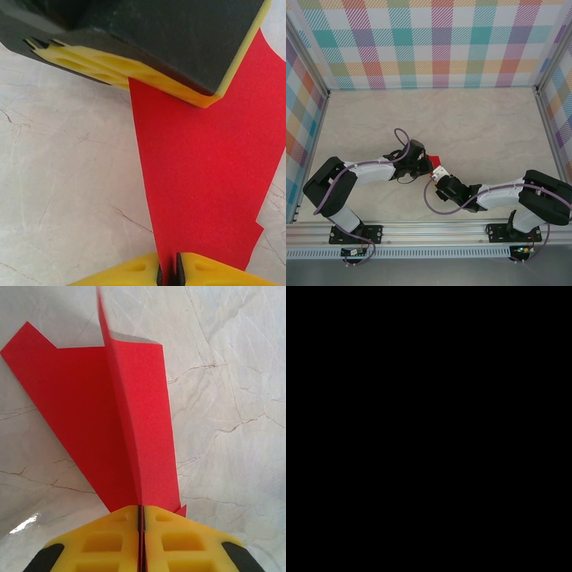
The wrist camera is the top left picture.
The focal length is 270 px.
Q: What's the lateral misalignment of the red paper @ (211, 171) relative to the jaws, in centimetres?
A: 2.0 centimetres to the right, more or less.
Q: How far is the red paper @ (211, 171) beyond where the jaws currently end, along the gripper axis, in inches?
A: That'd be 1.8 inches.
